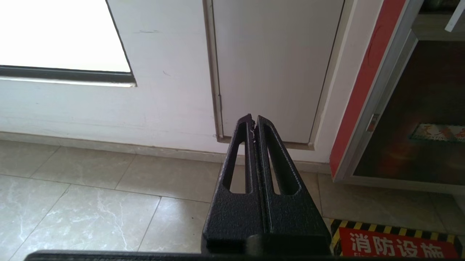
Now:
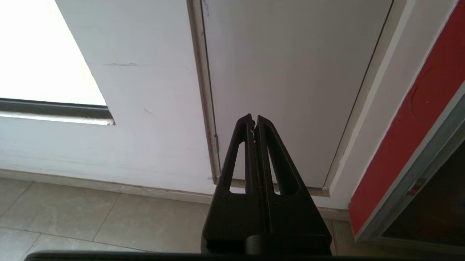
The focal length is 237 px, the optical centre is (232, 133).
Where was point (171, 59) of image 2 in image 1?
[186, 27]
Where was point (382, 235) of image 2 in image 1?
[353, 174]
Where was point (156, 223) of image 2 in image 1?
[167, 176]
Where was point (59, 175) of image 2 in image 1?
[83, 138]
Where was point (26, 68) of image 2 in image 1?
[66, 40]
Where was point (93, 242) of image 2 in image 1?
[115, 190]
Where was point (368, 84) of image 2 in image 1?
[338, 46]
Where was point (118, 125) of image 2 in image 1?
[140, 87]
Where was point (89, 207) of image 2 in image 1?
[109, 165]
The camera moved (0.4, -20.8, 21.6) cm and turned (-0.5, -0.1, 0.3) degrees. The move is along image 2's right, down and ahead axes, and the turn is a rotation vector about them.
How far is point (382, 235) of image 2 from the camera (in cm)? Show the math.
Match in image 1: (353, 174)
Lens distortion: small
Corrected for the turn = (353, 174) rotated by (0.5, 0.1, -0.3) degrees = (354, 171)
Shift in y = 171 − 235 = -64 px
Pixels from centre = 171 − 133 = 38 px
Depth = (focal length × move down − pixels from centre × move ahead) / shift = (237 × (-20.8) − 38 × 21.6) / (-64) = (-4929.6 − 820.8) / (-64) = -5750.4 / (-64) = 89.8 cm
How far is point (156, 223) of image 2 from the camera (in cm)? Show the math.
Match in image 1: (167, 176)
Lens distortion: small
Corrected for the turn = (167, 176) rotated by (0.5, 0.1, -0.3) degrees = (168, 174)
Shift in y = 174 − 223 = -49 px
Pixels from centre = 174 − 133 = 41 px
Depth = (focal length × move down − pixels from centre × move ahead) / shift = (237 × (-20.8) − 41 × 21.6) / (-49) = (-4929.6 − 885.6) / (-49) = -5815.2 / (-49) = 118.7 cm
